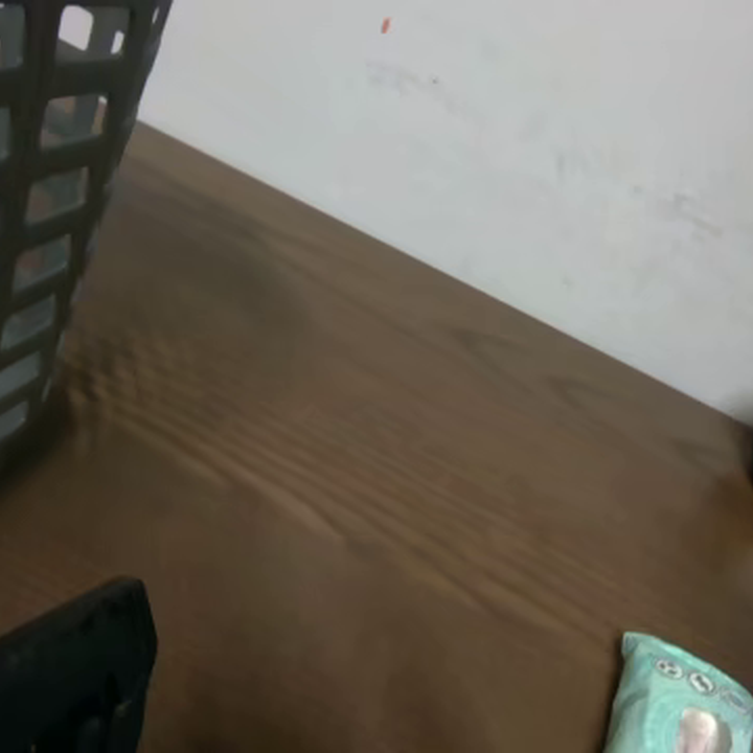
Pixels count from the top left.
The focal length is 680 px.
Prompt: The distance from the gripper fingertips to the green pouch seen at (687, 712) is what, in meters? Reply in plain English.
Response: From the fingertips, the distance to the green pouch seen at (687, 712) comes to 0.236 m.

